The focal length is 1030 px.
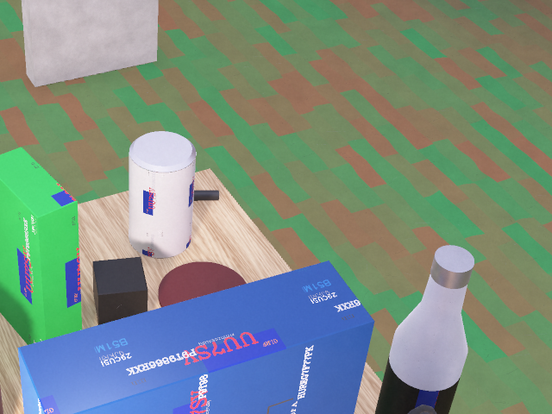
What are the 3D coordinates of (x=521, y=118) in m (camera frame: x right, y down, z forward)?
(0.602, -0.217, 2.526)

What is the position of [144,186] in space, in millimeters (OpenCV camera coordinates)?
(-129, -20, 1012)

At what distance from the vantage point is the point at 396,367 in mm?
826

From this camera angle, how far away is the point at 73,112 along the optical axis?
2.367m

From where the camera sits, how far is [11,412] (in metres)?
0.906

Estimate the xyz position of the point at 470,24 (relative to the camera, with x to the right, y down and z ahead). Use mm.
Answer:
(541, -508, 2866)

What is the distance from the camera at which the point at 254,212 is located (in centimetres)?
215.5

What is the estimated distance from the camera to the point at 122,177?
86.74 inches

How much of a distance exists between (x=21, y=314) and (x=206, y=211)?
0.265 meters

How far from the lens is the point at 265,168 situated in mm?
2274

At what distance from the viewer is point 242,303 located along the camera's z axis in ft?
2.030

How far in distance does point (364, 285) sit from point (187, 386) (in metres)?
1.462

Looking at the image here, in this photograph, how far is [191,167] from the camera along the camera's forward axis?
1015 millimetres

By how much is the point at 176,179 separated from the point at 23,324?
0.200m

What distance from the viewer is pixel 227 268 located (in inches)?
42.01

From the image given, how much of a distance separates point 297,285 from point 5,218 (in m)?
0.355

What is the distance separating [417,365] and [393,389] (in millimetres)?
43

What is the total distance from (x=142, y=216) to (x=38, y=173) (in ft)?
0.600
